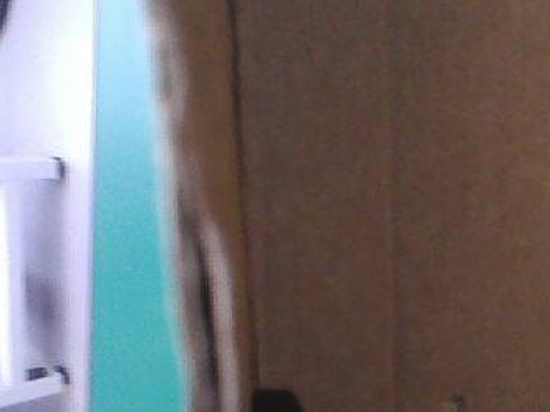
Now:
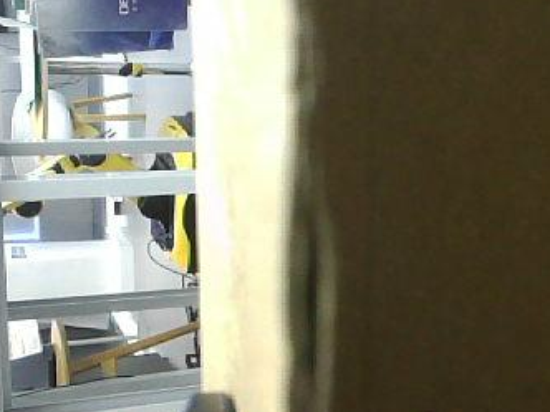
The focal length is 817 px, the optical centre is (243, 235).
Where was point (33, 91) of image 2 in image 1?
out of view
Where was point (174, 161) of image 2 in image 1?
out of view
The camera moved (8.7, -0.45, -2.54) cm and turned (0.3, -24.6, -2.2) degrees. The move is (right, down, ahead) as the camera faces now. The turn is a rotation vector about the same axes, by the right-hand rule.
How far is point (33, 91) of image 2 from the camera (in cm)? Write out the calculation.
Same point in image 1: out of view, so can't triangulate
Depth: about 464.7 cm
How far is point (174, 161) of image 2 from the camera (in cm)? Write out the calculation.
Same point in image 1: out of view, so can't triangulate
Depth: about 371.8 cm
